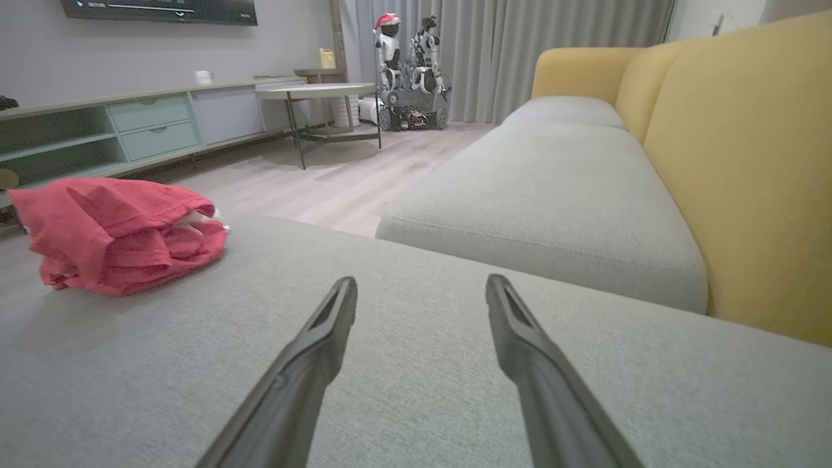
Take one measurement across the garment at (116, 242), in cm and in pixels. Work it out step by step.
True size ≈ 12.3 cm
Edges: (116, 295), (118, 179)
Apparent size = √((118 - 116)² + (295 - 179)²) = 116 px
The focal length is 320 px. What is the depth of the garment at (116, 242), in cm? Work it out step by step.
Distance = focal length × true size / apparent size = 320 × 12.3 / 116 = 33.9 cm
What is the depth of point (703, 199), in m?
0.574
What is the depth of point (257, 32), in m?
2.493
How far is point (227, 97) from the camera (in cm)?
209.2
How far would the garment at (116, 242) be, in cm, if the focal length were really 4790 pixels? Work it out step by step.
Distance = focal length × true size / apparent size = 4790 × 12.3 / 116 = 507.9 cm
